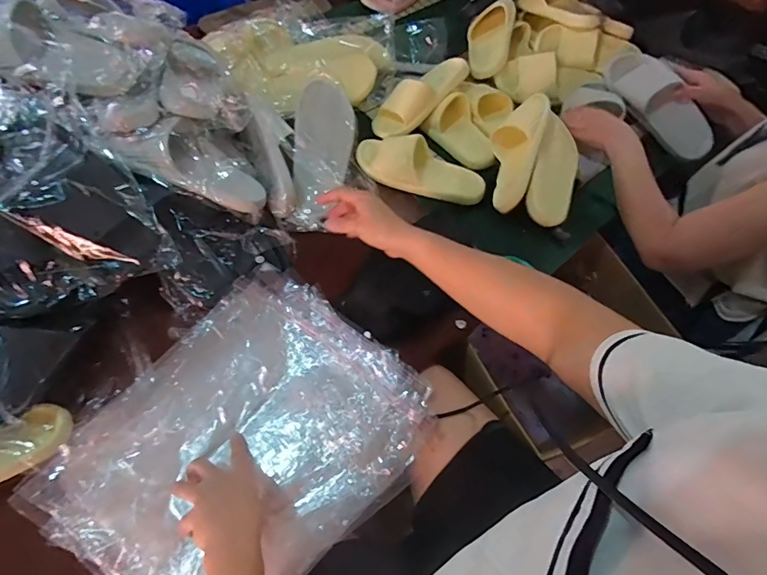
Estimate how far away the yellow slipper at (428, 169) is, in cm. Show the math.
Opposite edges: (356, 149), (485, 184)
Real size across the view ≈ 24.8 cm
Size in pixels = √((485 − 356)² + (184 − 149)²) = 134 px
Focal length ≈ 430 px
Depth = focal length × real size / size in pixels = 430 × 24.8 / 134 = 79.6 cm
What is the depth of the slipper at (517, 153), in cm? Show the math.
Opposite edges: (536, 93), (500, 212)
Real size across the view ≈ 22.7 cm
Size in pixels = √((536 − 500)² + (212 − 93)²) = 124 px
Depth = focal length × real size / size in pixels = 430 × 22.7 / 124 = 78.7 cm
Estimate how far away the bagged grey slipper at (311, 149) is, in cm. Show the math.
Opposite edges: (313, 80), (313, 231)
Real size across the view ≈ 27.4 cm
Size in pixels = 231 − 80 = 151 px
Depth = focal length × real size / size in pixels = 430 × 27.4 / 151 = 78.0 cm
